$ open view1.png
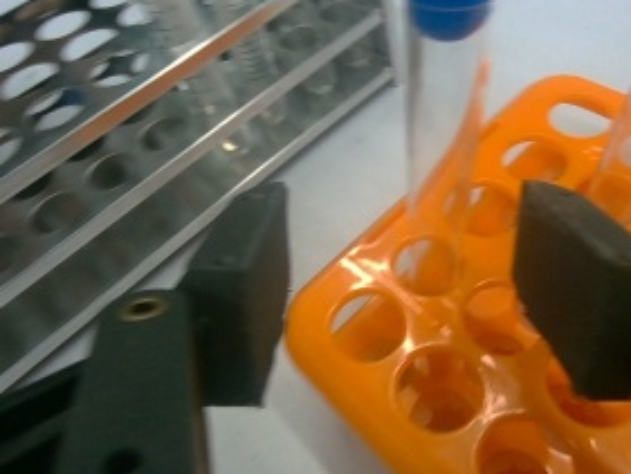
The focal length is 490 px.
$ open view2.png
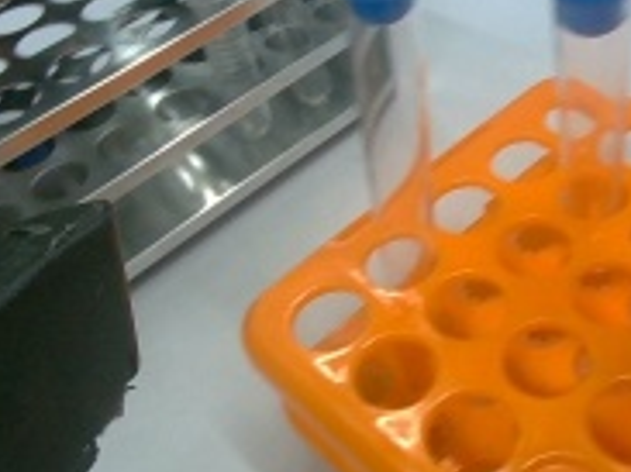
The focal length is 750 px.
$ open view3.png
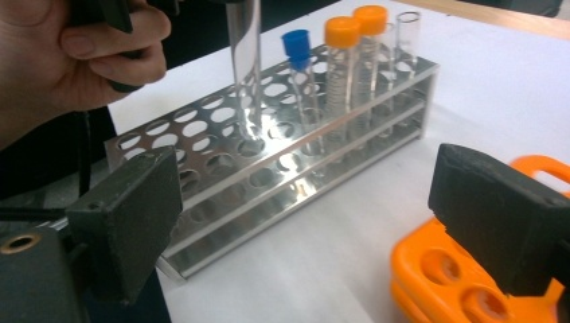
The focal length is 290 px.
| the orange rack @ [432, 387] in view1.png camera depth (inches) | 4.3 |
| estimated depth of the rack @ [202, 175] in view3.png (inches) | 7.1 |
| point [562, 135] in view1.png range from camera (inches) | 5.3 |
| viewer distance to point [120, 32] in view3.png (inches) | 6.5 |
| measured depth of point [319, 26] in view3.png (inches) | 19.1 |
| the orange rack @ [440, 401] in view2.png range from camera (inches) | 5.9 |
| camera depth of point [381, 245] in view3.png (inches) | 8.0 |
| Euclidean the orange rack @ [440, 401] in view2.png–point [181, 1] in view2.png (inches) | 6.4 |
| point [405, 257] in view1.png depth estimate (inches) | 4.9 |
